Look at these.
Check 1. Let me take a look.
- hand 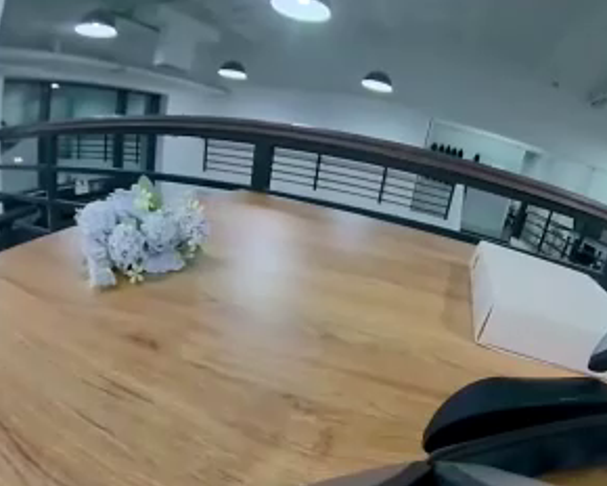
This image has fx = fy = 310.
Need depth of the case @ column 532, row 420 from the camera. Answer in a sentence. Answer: The distance between the lens and the case @ column 532, row 420 is 0.12 m.
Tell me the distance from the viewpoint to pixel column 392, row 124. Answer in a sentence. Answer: Seen from the camera, pixel column 392, row 124 lies at a depth of 5.37 m.
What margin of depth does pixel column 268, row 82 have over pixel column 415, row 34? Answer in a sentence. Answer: Depth-wise, pixel column 268, row 82 exceeds pixel column 415, row 34 by 1.66 m.
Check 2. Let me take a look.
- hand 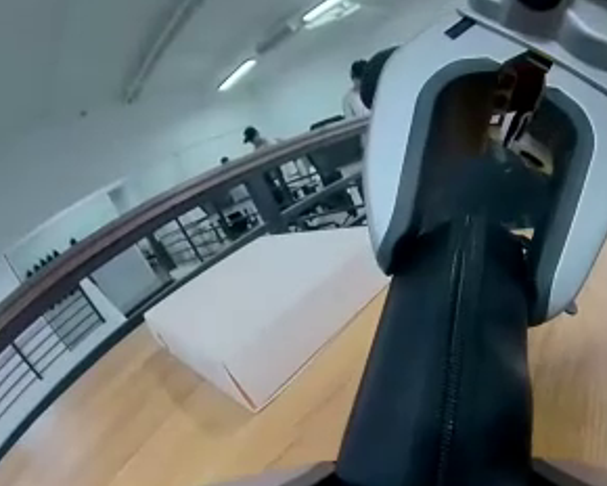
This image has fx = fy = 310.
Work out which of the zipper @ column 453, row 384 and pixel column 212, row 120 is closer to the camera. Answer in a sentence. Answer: In the depth comparison of the zipper @ column 453, row 384 and pixel column 212, row 120, the closer one is the zipper @ column 453, row 384.
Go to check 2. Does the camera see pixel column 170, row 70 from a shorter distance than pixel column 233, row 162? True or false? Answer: false
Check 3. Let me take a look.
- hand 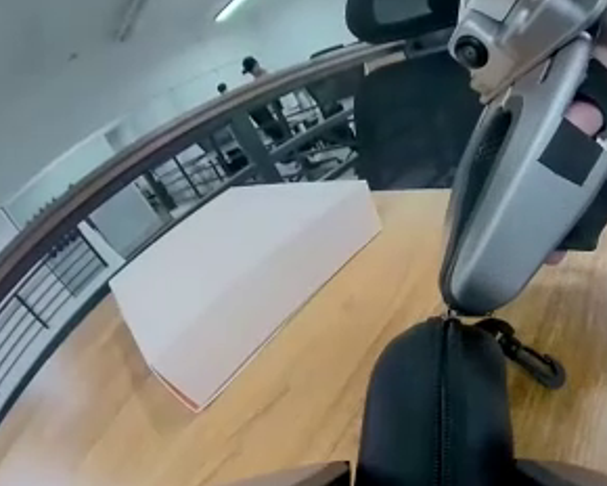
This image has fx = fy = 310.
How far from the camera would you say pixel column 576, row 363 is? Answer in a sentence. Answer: The depth of pixel column 576, row 363 is 0.11 m.
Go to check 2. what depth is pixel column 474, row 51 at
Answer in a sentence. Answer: In camera coordinates, pixel column 474, row 51 has a depth of 0.11 m.
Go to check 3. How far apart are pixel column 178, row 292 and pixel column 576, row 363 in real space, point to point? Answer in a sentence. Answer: The vector from pixel column 178, row 292 to pixel column 576, row 363 has a length of 0.30 m.
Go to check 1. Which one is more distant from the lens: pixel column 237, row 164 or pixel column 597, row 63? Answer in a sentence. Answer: Given pixel column 237, row 164 and pixel column 597, row 63, the farther one from the lens is pixel column 237, row 164.
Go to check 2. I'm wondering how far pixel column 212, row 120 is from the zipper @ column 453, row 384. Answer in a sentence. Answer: The distance of the zipper @ column 453, row 384 from pixel column 212, row 120 is about 6.32 m.
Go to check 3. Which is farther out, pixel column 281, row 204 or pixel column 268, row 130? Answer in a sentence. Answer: Between pixel column 281, row 204 and pixel column 268, row 130, the one lying at greater depth is pixel column 268, row 130.
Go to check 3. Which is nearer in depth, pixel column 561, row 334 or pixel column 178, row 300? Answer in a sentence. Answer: Weighing pixel column 561, row 334 against pixel column 178, row 300 for camera distance, the nearer is pixel column 561, row 334.
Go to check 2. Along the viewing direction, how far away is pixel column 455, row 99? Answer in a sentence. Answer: The distance between the lens and pixel column 455, row 99 is 0.12 m.
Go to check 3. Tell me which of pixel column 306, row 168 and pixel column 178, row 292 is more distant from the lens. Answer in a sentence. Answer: Seen from the camera, of pixel column 306, row 168 and pixel column 178, row 292 the further one is pixel column 306, row 168.
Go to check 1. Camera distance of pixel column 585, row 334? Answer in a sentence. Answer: The camera sees pixel column 585, row 334 at a depth of 0.23 m.
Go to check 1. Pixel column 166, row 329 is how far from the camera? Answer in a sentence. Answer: Along the camera's viewing axis, pixel column 166, row 329 is 0.29 m out.
